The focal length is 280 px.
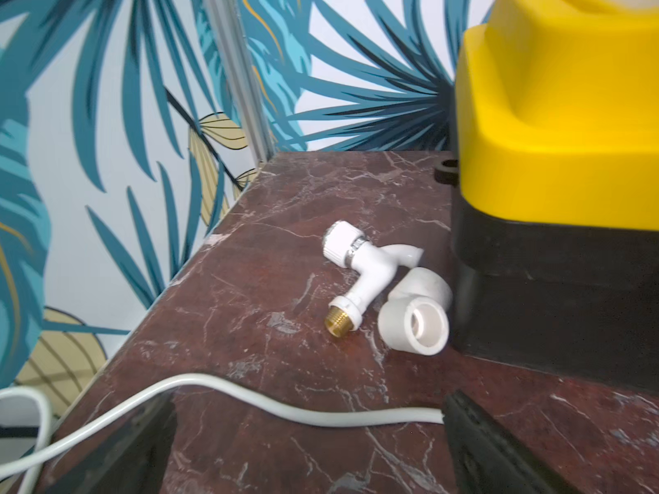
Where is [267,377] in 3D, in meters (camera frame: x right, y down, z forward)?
(-0.048, 0.093, 0.209)

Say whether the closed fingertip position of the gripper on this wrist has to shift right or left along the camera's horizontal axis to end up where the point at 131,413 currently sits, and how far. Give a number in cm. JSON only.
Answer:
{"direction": "left", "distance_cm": 14.2}

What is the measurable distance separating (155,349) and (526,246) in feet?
0.90

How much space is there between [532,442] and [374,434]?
0.292 ft

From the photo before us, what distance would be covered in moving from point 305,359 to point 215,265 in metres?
0.15

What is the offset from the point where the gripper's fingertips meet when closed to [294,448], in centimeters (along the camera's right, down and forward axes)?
(-1.5, 7.1, 8.1)

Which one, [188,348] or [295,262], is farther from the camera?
[295,262]

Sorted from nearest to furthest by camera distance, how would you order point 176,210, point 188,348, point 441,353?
point 441,353, point 188,348, point 176,210

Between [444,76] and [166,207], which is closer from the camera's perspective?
[166,207]

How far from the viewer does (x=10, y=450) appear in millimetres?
209

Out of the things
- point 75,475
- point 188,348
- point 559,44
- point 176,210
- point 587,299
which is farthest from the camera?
point 176,210

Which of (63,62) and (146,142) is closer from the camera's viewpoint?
(63,62)

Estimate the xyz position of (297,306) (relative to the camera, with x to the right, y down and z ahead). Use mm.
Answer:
(-30, 51, 250)

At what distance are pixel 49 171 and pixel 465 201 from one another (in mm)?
319

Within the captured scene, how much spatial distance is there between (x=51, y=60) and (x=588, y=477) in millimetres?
457

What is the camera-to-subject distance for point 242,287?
10.74 inches

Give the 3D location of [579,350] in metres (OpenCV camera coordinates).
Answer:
(0.133, 0.052, 0.161)

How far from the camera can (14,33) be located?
191 mm

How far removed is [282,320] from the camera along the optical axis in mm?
241

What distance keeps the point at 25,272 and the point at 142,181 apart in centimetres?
13.5

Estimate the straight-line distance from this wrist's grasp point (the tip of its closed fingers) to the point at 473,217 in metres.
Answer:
0.09

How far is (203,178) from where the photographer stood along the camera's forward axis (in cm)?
39.3

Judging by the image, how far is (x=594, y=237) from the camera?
101 mm

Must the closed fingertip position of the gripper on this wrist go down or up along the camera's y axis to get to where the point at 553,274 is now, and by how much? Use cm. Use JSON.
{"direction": "up", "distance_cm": 4.0}

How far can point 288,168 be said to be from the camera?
0.43 metres

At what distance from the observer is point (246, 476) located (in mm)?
168

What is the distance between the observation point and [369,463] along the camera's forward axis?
168 mm
